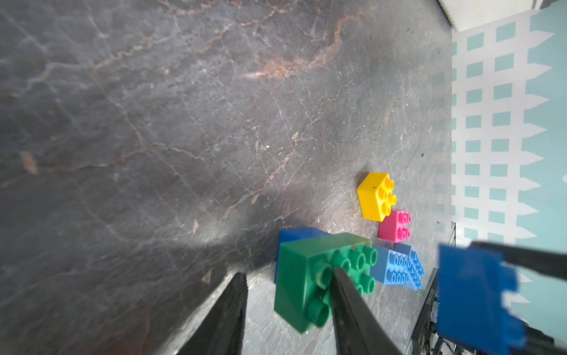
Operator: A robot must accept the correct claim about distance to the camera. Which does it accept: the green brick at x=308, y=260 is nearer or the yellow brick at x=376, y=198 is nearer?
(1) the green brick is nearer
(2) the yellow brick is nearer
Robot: (1)
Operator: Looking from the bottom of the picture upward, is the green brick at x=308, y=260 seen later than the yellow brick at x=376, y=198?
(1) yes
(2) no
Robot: (2)
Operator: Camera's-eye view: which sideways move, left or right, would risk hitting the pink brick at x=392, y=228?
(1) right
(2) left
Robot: (1)
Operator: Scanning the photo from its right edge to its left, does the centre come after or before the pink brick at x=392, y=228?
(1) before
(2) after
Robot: (2)
